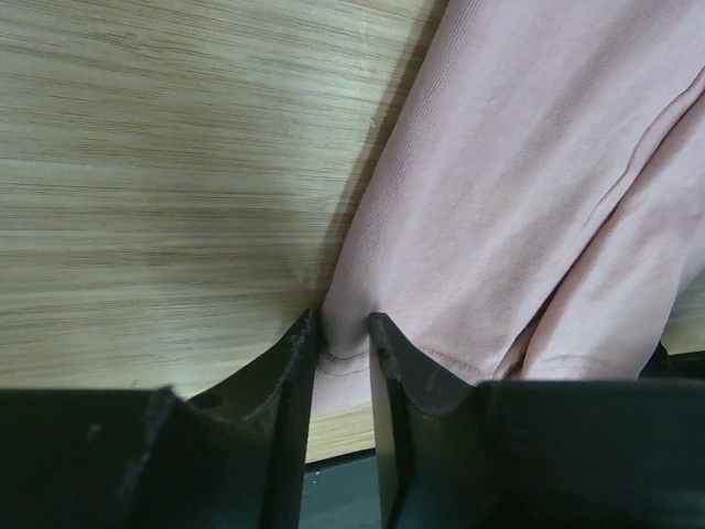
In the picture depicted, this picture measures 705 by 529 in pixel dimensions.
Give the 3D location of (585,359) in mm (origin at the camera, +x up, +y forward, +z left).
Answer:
(-51, 238, -128)

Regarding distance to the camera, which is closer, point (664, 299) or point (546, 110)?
point (546, 110)

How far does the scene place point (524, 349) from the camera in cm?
21.2

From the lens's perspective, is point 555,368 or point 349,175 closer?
point 349,175

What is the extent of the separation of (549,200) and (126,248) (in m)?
0.142

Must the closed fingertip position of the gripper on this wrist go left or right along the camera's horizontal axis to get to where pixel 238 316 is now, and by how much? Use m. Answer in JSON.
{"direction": "left", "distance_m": 0.033}

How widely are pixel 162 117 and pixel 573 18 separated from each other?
117 mm

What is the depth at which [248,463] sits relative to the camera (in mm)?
51

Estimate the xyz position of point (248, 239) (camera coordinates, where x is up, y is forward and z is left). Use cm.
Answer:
(0.8, 12.4, 3.0)

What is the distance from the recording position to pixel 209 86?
9.9 centimetres

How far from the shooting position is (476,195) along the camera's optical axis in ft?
0.481

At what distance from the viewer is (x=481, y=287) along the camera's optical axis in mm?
174

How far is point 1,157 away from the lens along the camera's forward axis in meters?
0.090

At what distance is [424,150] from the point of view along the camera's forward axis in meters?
0.126

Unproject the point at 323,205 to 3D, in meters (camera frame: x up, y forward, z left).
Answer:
(0.018, 0.128, 0.009)

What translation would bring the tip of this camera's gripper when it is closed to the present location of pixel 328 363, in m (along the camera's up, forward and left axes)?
(-0.017, 0.010, 0.006)

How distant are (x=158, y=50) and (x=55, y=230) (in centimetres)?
4.9

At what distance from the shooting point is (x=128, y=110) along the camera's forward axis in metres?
0.095

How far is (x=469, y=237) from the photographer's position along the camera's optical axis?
0.512 feet

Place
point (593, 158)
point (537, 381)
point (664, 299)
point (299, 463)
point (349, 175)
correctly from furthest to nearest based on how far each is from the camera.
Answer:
1. point (664, 299)
2. point (593, 158)
3. point (349, 175)
4. point (299, 463)
5. point (537, 381)

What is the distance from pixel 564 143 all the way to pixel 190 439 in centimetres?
15.3

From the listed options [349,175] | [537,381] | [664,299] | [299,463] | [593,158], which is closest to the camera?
[537,381]

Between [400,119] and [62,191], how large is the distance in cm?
8.6

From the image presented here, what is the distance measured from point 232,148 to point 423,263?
0.251 feet

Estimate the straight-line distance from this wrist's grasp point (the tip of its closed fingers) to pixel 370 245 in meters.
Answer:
0.030

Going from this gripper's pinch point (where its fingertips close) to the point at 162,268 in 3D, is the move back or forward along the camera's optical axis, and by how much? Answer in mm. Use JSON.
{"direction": "back", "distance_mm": 31}

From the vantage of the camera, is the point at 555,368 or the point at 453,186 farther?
the point at 555,368
